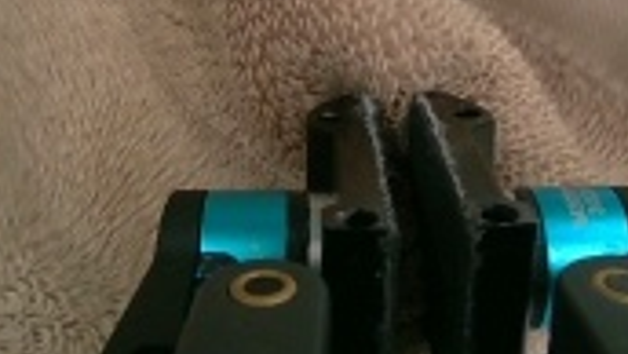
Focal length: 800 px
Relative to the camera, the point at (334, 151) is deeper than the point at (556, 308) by 0.9 inches.
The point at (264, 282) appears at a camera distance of 2.9 inches.
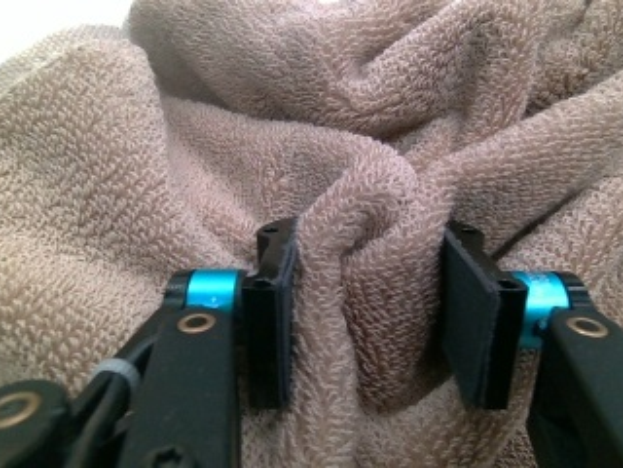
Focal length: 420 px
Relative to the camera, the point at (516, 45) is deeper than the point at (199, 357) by 1.6 inches.
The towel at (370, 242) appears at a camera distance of 3.8 inches.
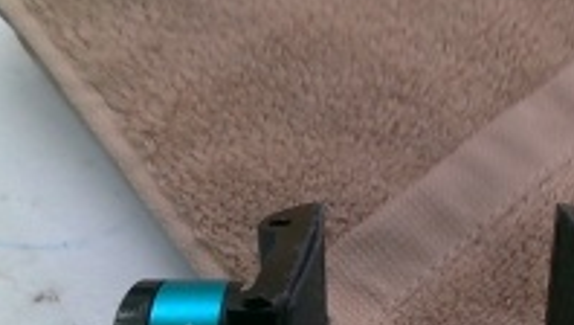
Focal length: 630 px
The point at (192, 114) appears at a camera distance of 5.6 inches.
